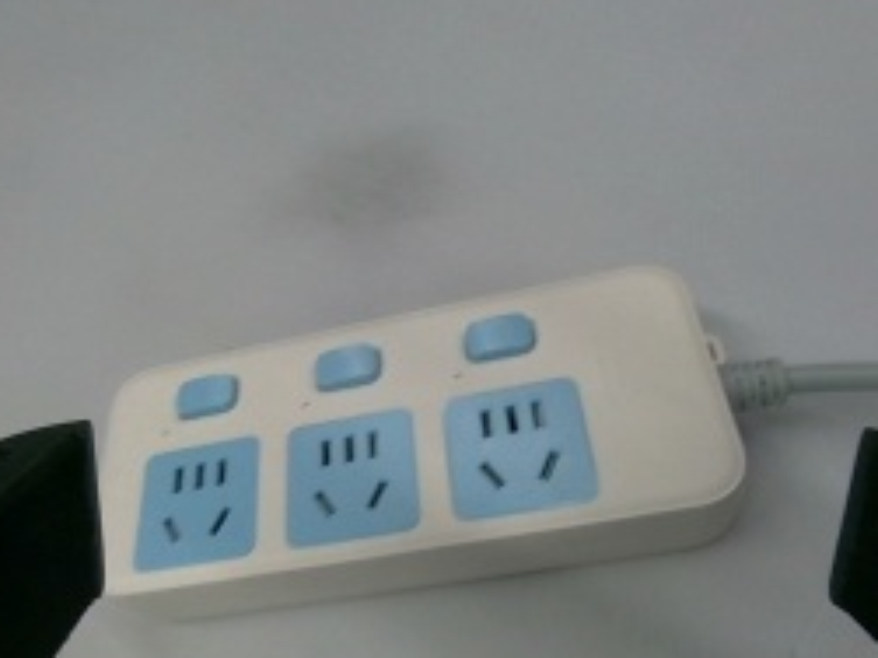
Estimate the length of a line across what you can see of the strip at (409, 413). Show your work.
True size ≈ 7.3 cm
Edges: (395, 317), (434, 584)
Size in pixels = √((434 - 395)² + (584 - 317)²) = 270 px
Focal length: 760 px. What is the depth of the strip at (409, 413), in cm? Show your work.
Depth = focal length · true size / size in pixels = 760 · 7.3 / 270 = 20.5 cm
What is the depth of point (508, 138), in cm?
27.9
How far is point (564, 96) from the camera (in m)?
0.28
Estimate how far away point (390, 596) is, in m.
0.20
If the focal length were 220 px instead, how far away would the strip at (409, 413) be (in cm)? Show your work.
Depth = focal length · true size / size in pixels = 220 · 7.3 / 270 = 5.9 cm
